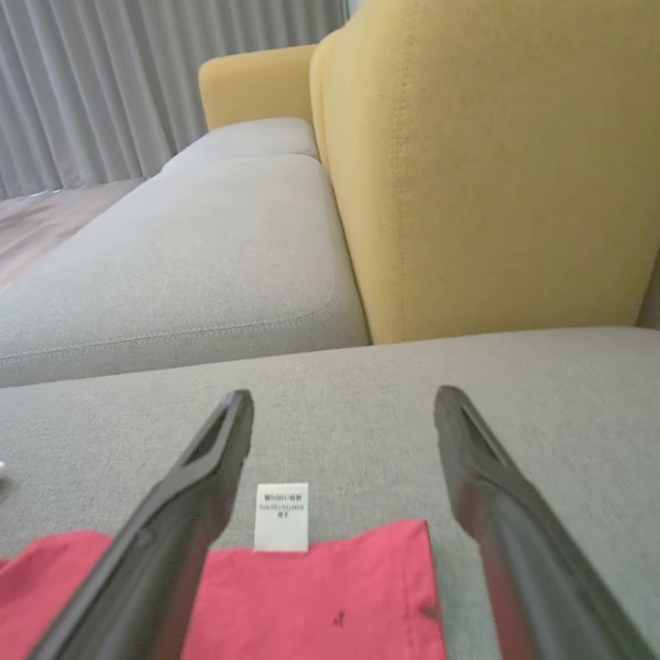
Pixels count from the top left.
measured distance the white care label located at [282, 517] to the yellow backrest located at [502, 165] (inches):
14
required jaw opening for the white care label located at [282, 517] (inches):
1
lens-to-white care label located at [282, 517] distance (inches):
9
